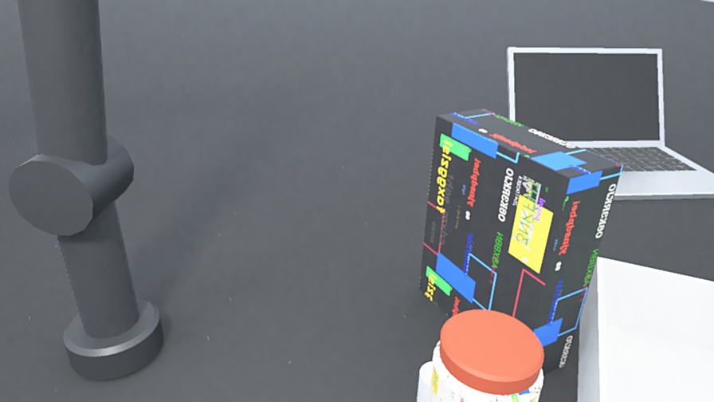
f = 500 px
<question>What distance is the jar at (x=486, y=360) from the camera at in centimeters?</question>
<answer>29.9 cm.</answer>
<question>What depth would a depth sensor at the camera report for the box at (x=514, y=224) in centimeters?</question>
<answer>40.4 cm.</answer>
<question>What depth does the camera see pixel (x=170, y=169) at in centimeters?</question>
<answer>83.4 cm.</answer>
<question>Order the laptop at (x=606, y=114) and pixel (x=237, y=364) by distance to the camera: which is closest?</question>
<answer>Pixel (x=237, y=364).</answer>
